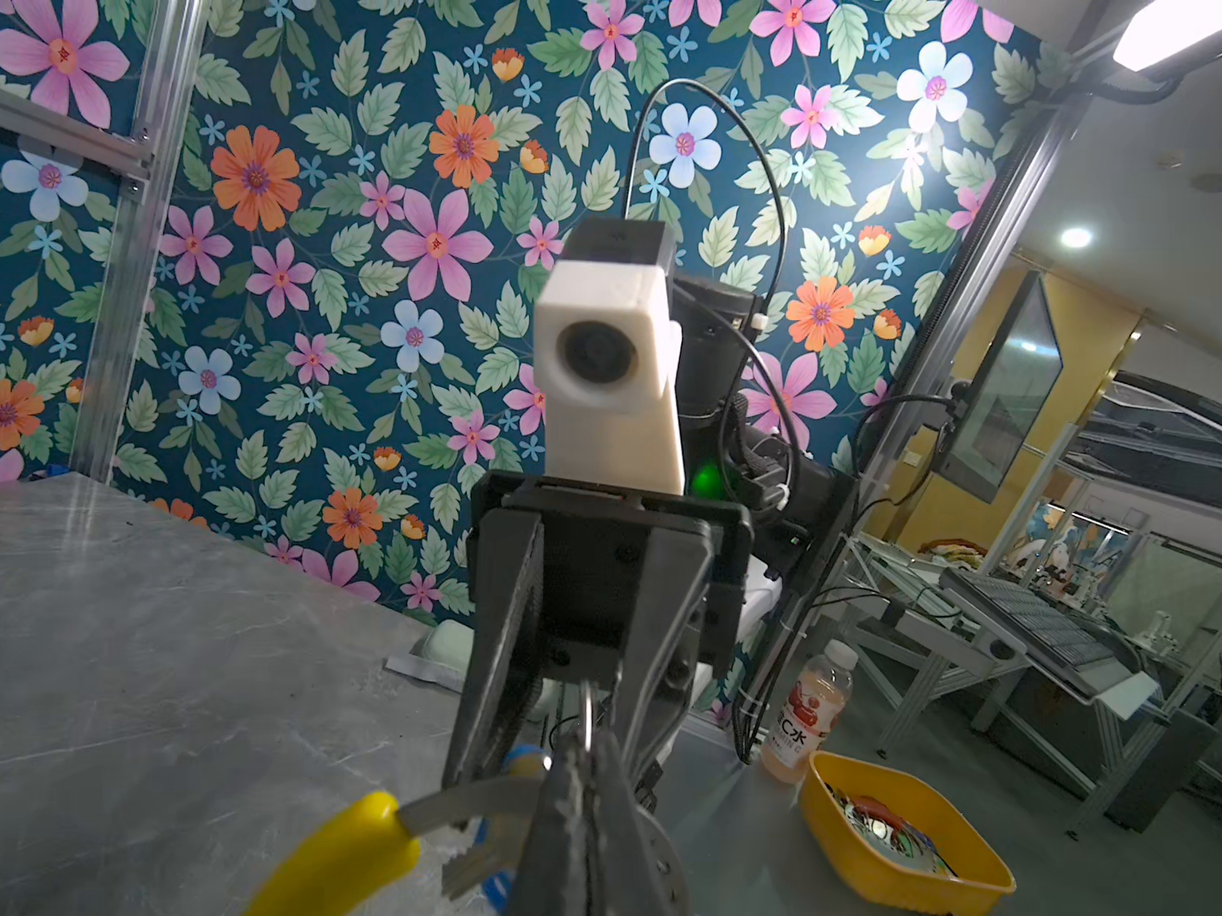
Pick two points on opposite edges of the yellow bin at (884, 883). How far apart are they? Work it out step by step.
Physical size ~ 25.5 cm
Edge pixels: (804, 815), (1007, 866)
Size in pixels = sqrt((1007 - 804)**2 + (866 - 815)**2) = 209 px
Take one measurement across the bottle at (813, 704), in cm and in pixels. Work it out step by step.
Physical size ~ 20.0 cm
Edge pixels: (776, 777), (846, 644)
Size in pixels = sqrt((846 - 776)**2 + (777 - 644)**2) = 150 px
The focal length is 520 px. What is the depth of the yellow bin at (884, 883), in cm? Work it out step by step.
Distance = focal length * physical size / size in pixels = 520 * 25.5 / 209 = 63.4 cm
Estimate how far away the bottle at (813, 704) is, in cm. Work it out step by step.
Distance = focal length * physical size / size in pixels = 520 * 20.0 / 150 = 69.3 cm
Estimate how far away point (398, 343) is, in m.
0.71
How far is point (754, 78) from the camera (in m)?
0.62
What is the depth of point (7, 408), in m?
0.62
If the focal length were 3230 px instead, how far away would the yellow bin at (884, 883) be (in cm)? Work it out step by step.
Distance = focal length * physical size / size in pixels = 3230 * 25.5 / 209 = 394.1 cm
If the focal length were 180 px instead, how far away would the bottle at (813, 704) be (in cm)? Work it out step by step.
Distance = focal length * physical size / size in pixels = 180 * 20.0 / 150 = 24.0 cm
